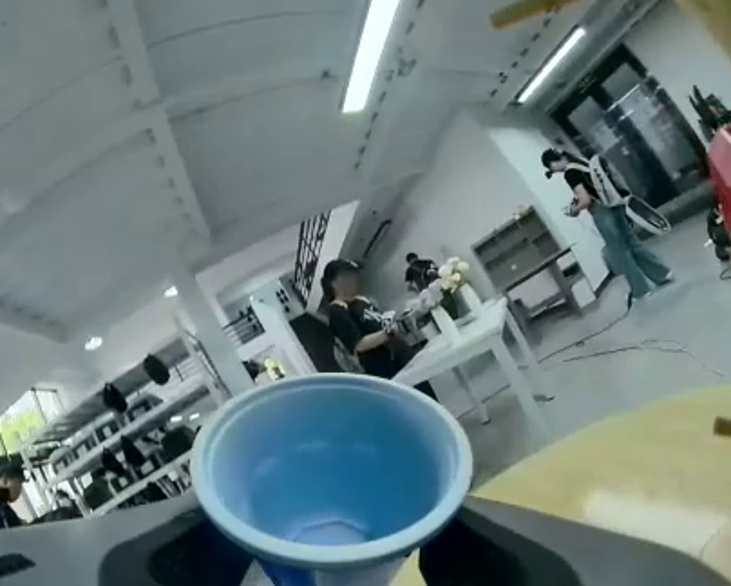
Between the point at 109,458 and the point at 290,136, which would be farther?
the point at 290,136

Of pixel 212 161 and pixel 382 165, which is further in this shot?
pixel 382 165

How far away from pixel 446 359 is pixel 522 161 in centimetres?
332.7

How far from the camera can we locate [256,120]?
2.022 m

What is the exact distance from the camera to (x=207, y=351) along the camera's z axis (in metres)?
2.357

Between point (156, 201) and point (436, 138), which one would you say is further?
point (436, 138)

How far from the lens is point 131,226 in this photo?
6.396ft

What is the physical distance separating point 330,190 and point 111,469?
3.634 meters

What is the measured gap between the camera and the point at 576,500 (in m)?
0.199

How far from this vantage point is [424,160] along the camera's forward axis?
4.072m

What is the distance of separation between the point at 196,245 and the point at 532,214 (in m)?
3.813

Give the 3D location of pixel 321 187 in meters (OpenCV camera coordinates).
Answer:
(-0.525, -1.322, 3.381)

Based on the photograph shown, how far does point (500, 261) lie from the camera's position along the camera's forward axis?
10.894 feet

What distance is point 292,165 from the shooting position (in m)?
2.772

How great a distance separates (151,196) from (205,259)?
3.179 feet

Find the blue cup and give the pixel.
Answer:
[332,483]

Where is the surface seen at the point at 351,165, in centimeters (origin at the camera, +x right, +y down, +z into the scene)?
(-14.8, -160.0, 341.0)

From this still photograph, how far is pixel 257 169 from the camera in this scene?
250.5 cm
